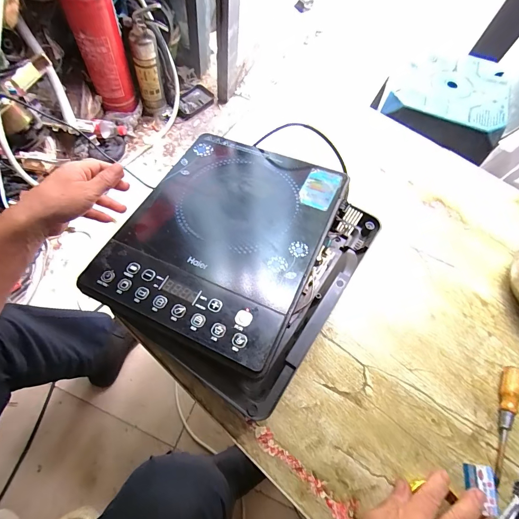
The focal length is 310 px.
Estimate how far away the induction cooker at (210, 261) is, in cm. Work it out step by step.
Edge pixels: (344, 172), (190, 372)
True span: about 37.2 cm
Span in pixels = sqrt((344 - 190)^2 + (372 - 172)^2) = 252 px
Distance = focal length * true span / span in pixels = 310 * 37.2 / 252 = 45.8 cm
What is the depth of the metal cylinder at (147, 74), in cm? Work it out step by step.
Edge pixels: (138, 22), (155, 115)
True span: about 34.3 cm
Span in pixels = sqrt((155 - 138)^2 + (115 - 22)^2) = 95 px
Distance = focal length * true span / span in pixels = 310 * 34.3 / 95 = 111.9 cm
